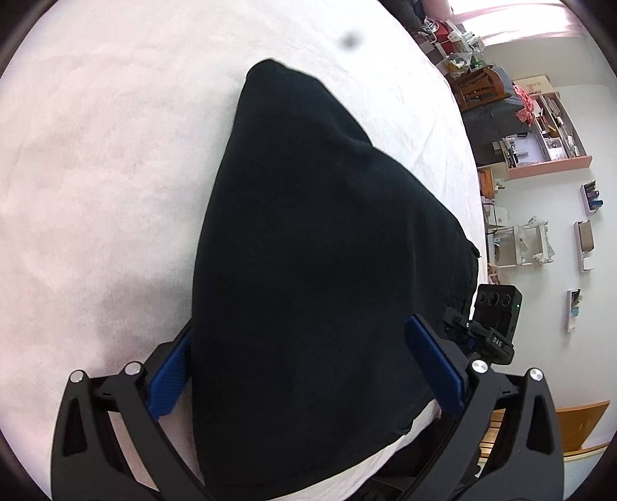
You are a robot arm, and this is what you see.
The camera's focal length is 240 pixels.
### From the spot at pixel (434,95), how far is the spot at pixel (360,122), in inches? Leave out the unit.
22.4

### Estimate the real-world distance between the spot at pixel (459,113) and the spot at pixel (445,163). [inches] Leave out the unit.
32.6

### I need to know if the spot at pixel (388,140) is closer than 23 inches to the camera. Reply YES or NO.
YES

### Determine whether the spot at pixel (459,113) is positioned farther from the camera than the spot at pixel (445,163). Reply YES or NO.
YES

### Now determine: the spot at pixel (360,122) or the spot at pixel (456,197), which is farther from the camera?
spot at pixel (456,197)

